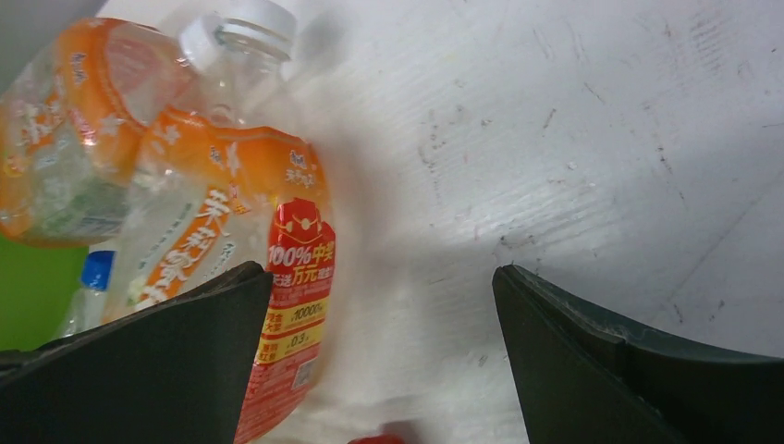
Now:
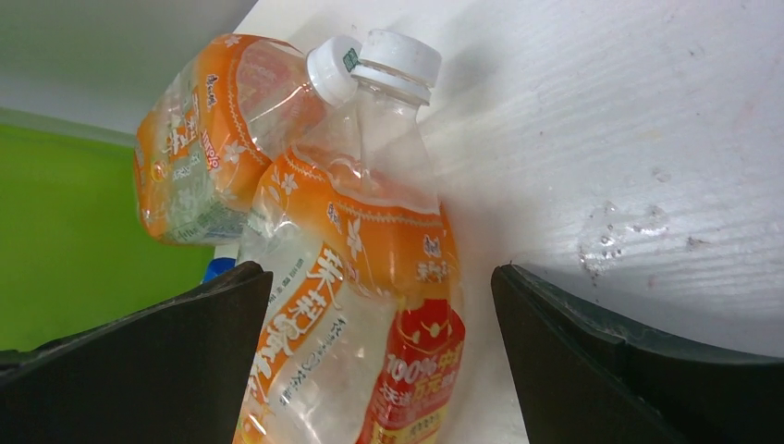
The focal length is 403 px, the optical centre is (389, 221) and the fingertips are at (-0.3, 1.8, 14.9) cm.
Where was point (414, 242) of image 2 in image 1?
[282, 153]
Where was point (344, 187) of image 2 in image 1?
[221, 124]
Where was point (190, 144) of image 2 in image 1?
[55, 130]
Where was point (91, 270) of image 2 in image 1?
out of view
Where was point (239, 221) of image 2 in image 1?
[122, 200]
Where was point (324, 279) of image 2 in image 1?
[212, 215]
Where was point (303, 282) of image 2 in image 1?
[192, 222]
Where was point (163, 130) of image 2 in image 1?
[15, 123]
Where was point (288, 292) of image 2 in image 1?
[179, 232]
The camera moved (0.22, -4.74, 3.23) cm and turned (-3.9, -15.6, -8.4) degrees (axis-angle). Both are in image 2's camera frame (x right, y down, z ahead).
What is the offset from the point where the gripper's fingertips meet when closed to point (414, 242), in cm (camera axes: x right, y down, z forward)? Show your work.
Same point in image 1: (282, 153)
Lens distortion: small
Corrected for the turn = (282, 153) rotated by (3.9, 15.6, 8.4) degrees = (406, 120)
Shift in y = 120 - 242 = -122 px
Pixels from centre = 120 - 221 = -101 px
Depth = (focal length * move down - pixels from centre * move ahead) / shift = (403 * (-4.74) - (-101) * 3.23) / (-122) = (-1910.22 - (-326.23)) / (-122) = -1583.99 / (-122) = 13.0 cm
Right of the camera = (x - centre x) * depth / focal length = (414 - 389) * 13.0 / 403 = 0.8 cm
Down from the camera = (y - centre y) * depth / focal length = (242 - 221) * 13.0 / 403 = 0.7 cm
Offset = (right, down, depth) - fingertips = (0.8, 0.7, 13.0) - (-0.3, 1.8, 14.9) = (1.1, -1.1, -1.9) cm
If I closed now, would that point be between the fingertips? no
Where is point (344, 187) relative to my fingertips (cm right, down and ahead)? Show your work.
Same point in image 1: (221, 124)
Lens distortion: small
Corrected for the turn = (221, 124) rotated by (3.9, 15.6, 8.4) degrees = (354, 87)
Shift in y = 87 - 187 = -100 px
Pixels from centre = 87 - 221 = -134 px
Depth = (focal length * move down - pixels from centre * move ahead) / shift = (403 * (-4.74) - (-134) * 3.23) / (-100) = (-1910.22 - (-432.82)) / (-100) = -1477.4 / (-100) = 14.8 cm
Right of the camera = (x - centre x) * depth / focal length = (344 - 389) * 14.8 / 403 = -1.7 cm
Down from the camera = (y - centre y) * depth / focal length = (187 - 221) * 14.8 / 403 = -1.2 cm
Offset = (right, down, depth) - fingertips = (-1.7, -1.2, 14.8) - (-0.3, 1.8, 14.9) = (-1.4, -3.0, -0.1) cm
If I closed now, would that point be between the fingertips? no
